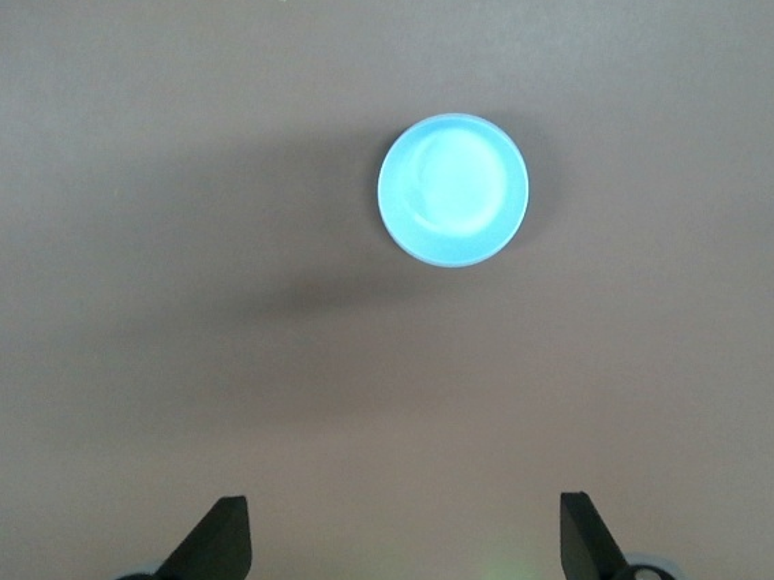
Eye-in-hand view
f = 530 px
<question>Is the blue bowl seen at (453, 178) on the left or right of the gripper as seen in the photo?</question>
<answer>My answer: right.</answer>
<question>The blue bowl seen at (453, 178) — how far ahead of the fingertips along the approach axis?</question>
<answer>The blue bowl seen at (453, 178) is 31.1 centimetres ahead.</answer>
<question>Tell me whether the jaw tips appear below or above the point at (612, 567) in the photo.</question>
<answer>In the photo, the jaw tips are above the point at (612, 567).</answer>
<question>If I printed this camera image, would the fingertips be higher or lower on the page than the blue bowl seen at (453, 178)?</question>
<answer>In the camera image, the fingertips appear lower than the blue bowl seen at (453, 178).</answer>
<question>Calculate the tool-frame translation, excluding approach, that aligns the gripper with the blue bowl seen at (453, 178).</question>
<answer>To center the blue bowl seen at (453, 178) on the tool axis, the gripper moves 2.6 centimetres right and 13.9 centimetres up.</answer>
